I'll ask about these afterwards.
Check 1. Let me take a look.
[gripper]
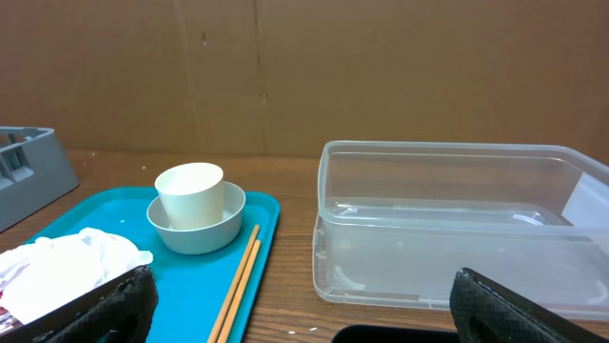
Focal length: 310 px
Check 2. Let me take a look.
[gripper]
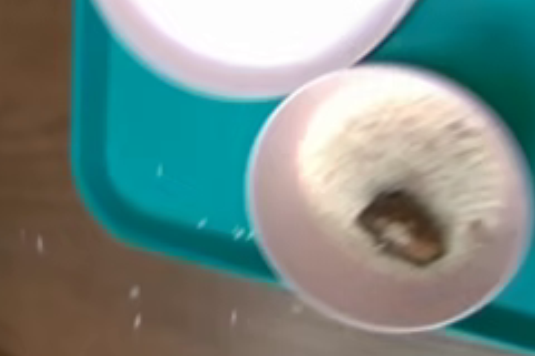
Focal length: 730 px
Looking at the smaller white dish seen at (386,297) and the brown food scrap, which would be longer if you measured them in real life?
The smaller white dish.

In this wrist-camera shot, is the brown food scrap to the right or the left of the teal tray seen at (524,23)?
Left.

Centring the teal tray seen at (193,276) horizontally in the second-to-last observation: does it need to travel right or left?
Right.

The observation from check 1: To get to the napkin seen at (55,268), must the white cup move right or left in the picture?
Left.

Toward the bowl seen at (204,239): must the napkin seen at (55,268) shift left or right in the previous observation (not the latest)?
Right.

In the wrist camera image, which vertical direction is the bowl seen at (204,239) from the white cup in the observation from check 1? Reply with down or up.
Down.

